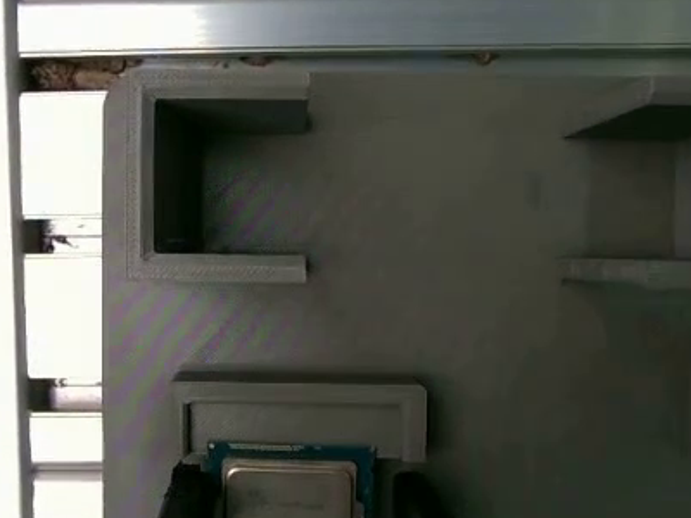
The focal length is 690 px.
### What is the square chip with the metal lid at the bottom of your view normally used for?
Processing data in a computer.

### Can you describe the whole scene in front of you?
A dark grey board fills most of the view, with raised bracket-like holders on its upper left and right sides and a low rectangular frame near the bottom. A processor chip is between two black gripper fingers at the bottom edge. A shiny metal bar runs along the top, and bright white slats show at the left.

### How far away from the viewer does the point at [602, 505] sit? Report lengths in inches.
roughly 6.7 inches

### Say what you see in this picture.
A computer processor with a metal lid and a blue-green edge sits between dark gripper fingers, over a grey board with raised holders.

